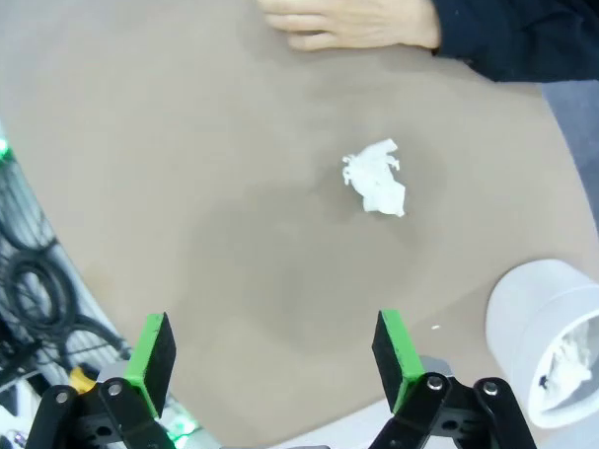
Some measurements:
which one closer to camera, pixel (150, 159) or the bin at (561, 342)?
[A] the bin at (561, 342) [B] pixel (150, 159)

[A] the bin at (561, 342)

What's the depth of the paper wad at (376, 182) in this frame?
[A] 0.208 meters [B] 0.125 meters [C] 0.345 meters [D] 0.573 meters

[C] 0.345 meters

Tell me the distance between the camera and pixel (411, 245).
[A] 0.101 meters [B] 0.192 meters [C] 0.363 meters [D] 0.054 meters

[C] 0.363 meters

